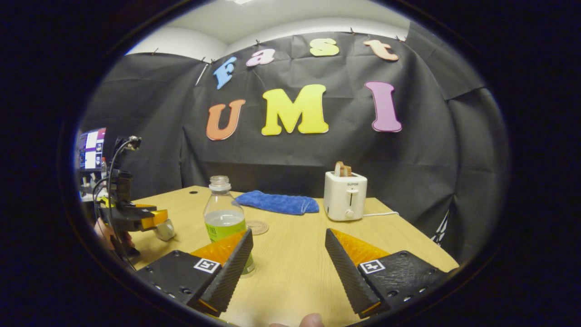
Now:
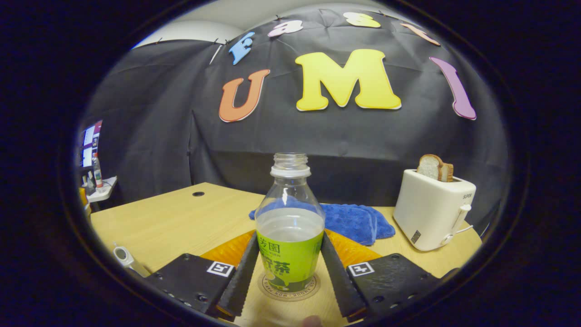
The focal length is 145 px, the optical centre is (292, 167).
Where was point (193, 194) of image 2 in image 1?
[189, 192]
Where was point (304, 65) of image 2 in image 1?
[268, 100]
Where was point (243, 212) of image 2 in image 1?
[227, 200]
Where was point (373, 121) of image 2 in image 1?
[308, 142]
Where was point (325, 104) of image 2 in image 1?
[279, 131]
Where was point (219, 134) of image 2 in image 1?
[207, 149]
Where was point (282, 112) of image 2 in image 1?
[252, 135]
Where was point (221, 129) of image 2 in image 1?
[208, 145]
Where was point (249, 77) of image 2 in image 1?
[230, 104]
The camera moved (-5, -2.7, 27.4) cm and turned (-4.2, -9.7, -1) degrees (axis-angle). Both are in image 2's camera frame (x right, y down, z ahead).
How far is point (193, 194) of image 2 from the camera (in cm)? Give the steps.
In image 1: (189, 192)
Lens distortion: too large to triangulate
Depth by eye ~ 51.5 cm
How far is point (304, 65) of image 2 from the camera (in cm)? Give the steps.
In image 1: (268, 100)
Lens distortion: too large to triangulate
Depth by eye ~ 44.4 cm
